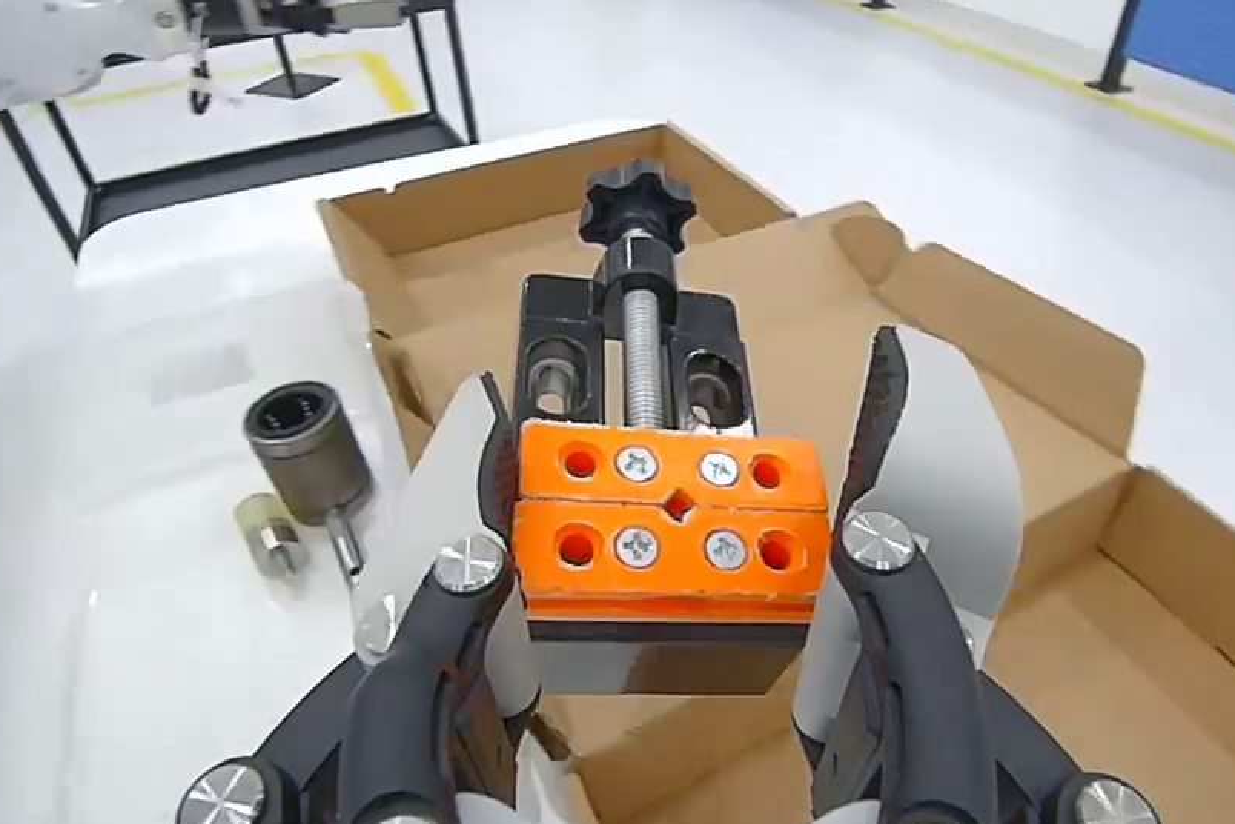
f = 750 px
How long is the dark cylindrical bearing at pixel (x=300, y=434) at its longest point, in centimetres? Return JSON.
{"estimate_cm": 7.5}

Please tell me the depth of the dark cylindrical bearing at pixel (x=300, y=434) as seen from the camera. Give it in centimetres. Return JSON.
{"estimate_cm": 38.5}

